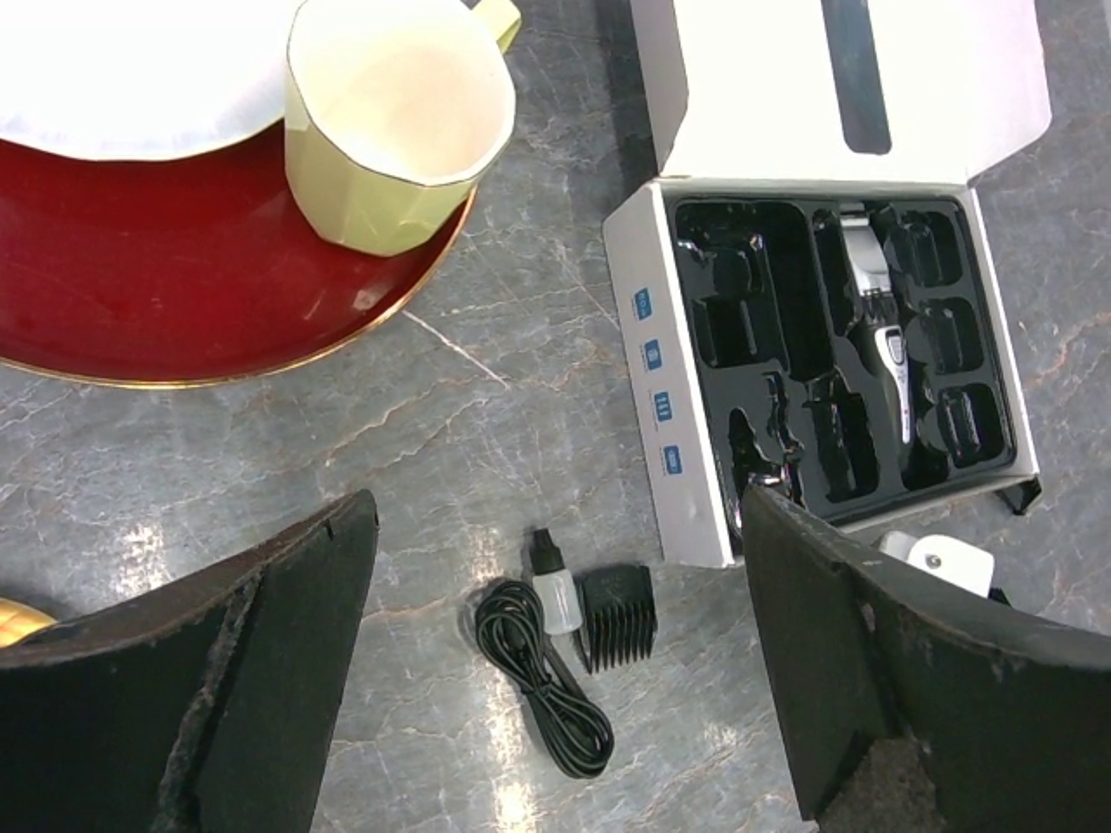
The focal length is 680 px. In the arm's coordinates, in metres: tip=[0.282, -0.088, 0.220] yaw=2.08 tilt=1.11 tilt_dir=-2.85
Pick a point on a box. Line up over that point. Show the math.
Box: at (842, 104)
Spot straight below the gripper: (396, 527)
Gap right in the image ≈ 0.253 m
Gap up in the image ≈ 0.258 m
Image right, in the arm's axes = (cos(yaw), sin(yaw)) = (cos(2.08), sin(2.08)) = (-0.487, 0.873)
Image up, in the arm's axes = (-sin(yaw), cos(yaw)) = (-0.873, -0.487)
Move = gap right · image right + gap up · image up = 0.253 · (-0.487, 0.873) + 0.258 · (-0.873, -0.487) = (-0.348, 0.095) m
New position = tip + move = (0.282, -0.088) + (-0.348, 0.095) = (-0.066, 0.007) m
Distance to move = √((-0.348)² + 0.095²) = 0.361 m
Lined up to begin with (within 0.02 m)? 0.361 ≥ 0.02, so no
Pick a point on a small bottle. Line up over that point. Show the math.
Small bottle: at (552, 582)
Spot straight below the gripper: (396, 527)
Gap right in the image ≈ 0.078 m
Gap up in the image ≈ -0.028 m
Image right, in the arm's axes = (cos(yaw), sin(yaw)) = (cos(2.08), sin(2.08)) = (-0.487, 0.873)
Image up, in the arm's axes = (-sin(yaw), cos(yaw)) = (-0.873, -0.487)
Move = gap right · image right + gap up · image up = 0.078 · (-0.487, 0.873) + (-0.028) · (-0.873, -0.487) = (-0.014, 0.082) m
New position = tip + move = (0.282, -0.088) + (-0.014, 0.082) = (0.268, -0.006) m
Distance to move = √((-0.014)² + 0.082²) = 0.083 m
Lined up to begin with (within 0.02 m)? 0.083 ≥ 0.02, so no
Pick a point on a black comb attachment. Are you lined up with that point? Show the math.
Black comb attachment: at (615, 634)
Spot straight below the gripper: (396, 527)
Gap right in the image ≈ 0.119 m
Gap up in the image ≈ -0.057 m
Image right, in the arm's axes = (cos(yaw), sin(yaw)) = (cos(2.08), sin(2.08)) = (-0.487, 0.873)
Image up, in the arm's axes = (-sin(yaw), cos(yaw)) = (-0.873, -0.487)
Move = gap right · image right + gap up · image up = 0.119 · (-0.487, 0.873) + (-0.057) · (-0.873, -0.487) = (-0.008, 0.132) m
New position = tip + move = (0.282, -0.088) + (-0.008, 0.132) = (0.274, 0.044) m
Distance to move = √((-0.008)² + 0.132²) = 0.132 m
Lined up (within 0.02 m)? 0.132 ≥ 0.02, so no
